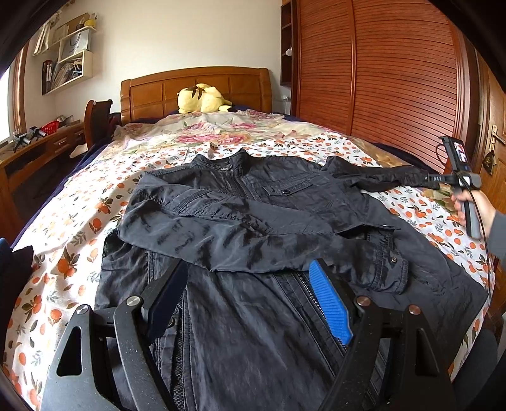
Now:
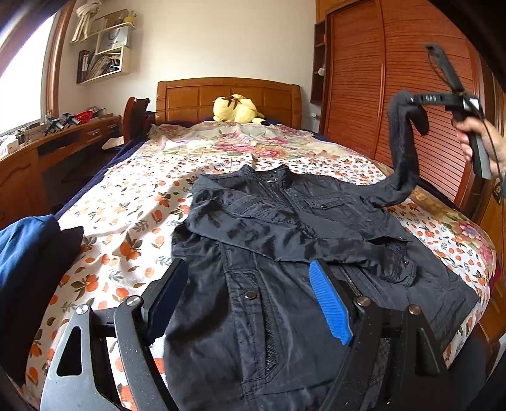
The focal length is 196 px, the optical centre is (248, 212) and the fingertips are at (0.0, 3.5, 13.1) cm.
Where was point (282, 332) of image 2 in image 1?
[195, 377]
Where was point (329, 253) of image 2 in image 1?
[282, 256]
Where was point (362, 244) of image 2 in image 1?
[331, 239]
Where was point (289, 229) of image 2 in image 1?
[232, 226]
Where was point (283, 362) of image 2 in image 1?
out of view
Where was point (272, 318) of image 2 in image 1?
[186, 357]
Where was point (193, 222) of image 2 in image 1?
[123, 229]
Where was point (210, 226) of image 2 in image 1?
[141, 231]
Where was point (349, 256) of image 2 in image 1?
[307, 261]
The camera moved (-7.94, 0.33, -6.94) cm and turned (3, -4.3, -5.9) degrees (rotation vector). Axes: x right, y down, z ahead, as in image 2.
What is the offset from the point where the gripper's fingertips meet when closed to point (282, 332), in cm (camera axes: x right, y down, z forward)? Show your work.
Match in image 1: (195, 377)
Lens distortion: too large to triangulate
Depth ≈ 16.7 cm
Right of the camera ≈ 3.4 cm
Down from the camera ≈ 12.0 cm
Offset = (right, down, depth) - fingertips = (3.4, 12.0, 16.7) - (0.0, 3.5, 13.1) = (3.4, 8.5, 3.6) cm
Between the fingers? no
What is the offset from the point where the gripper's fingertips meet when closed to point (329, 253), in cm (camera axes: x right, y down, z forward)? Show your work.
Match in image 1: (282, 256)
Lens distortion: too large to triangulate
Depth ≈ 29.2 cm
Right of the camera ≈ 13.1 cm
Down from the camera ≈ 6.6 cm
Offset = (right, down, depth) - fingertips = (13.1, 6.6, 29.2) - (0.0, 3.5, 13.1) = (13.1, 3.1, 16.1) cm
Between the fingers? no
